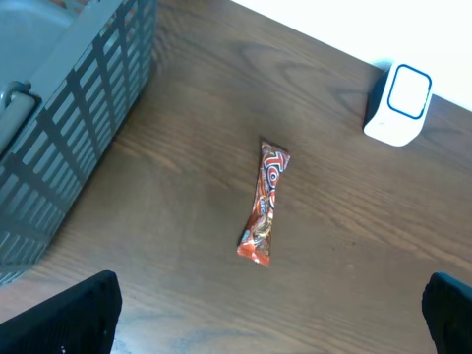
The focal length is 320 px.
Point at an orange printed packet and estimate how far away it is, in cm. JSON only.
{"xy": [253, 249], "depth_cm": 45.4}
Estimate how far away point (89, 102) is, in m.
0.290
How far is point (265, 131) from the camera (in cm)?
53.3
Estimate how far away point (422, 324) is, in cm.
50.1
